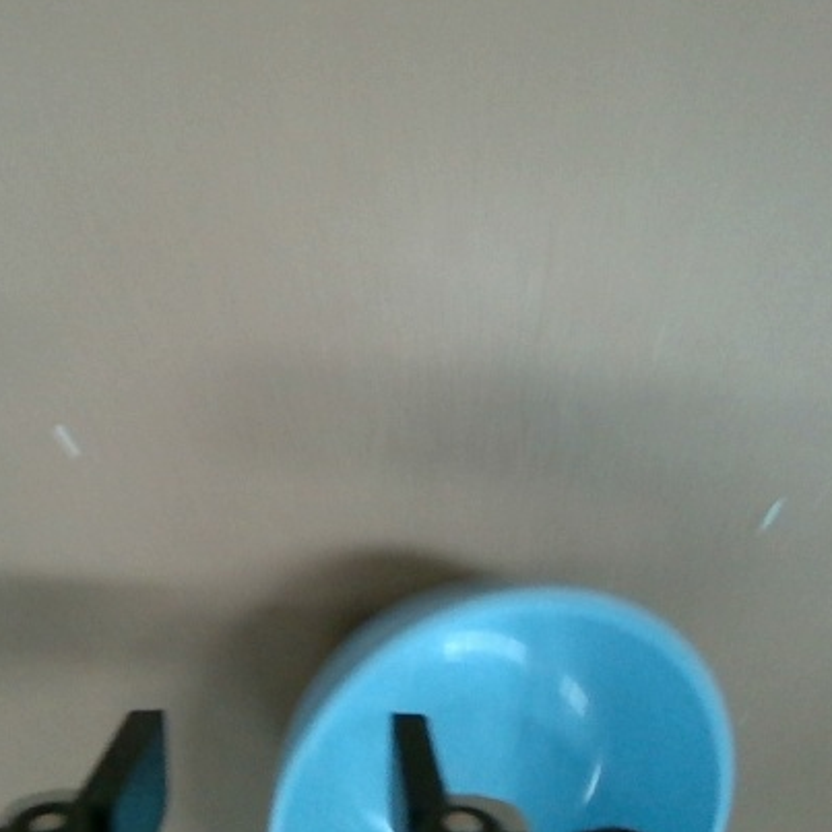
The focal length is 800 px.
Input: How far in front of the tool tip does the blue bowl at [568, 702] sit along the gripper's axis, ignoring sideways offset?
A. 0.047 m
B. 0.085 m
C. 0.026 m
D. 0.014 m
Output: B
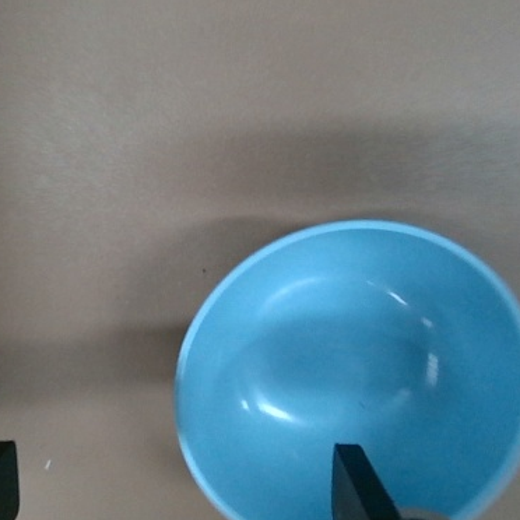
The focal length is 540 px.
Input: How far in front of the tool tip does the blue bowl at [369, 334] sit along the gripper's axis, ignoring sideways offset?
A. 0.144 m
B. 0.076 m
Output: B
